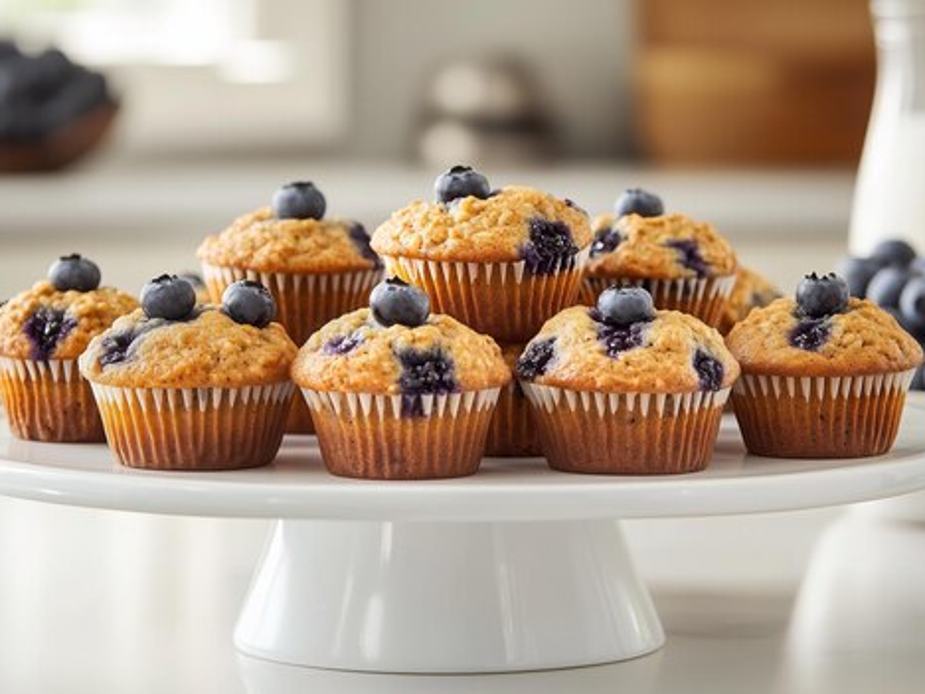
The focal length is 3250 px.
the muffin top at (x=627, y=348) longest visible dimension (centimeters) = 6.4
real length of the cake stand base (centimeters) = 12.2
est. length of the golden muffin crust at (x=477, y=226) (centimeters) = 6.9
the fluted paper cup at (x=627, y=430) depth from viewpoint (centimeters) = 100.2
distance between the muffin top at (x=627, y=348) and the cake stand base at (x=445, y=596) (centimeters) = 9.6
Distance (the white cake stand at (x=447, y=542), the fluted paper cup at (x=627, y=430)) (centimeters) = 6.8
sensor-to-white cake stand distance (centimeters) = 98.1
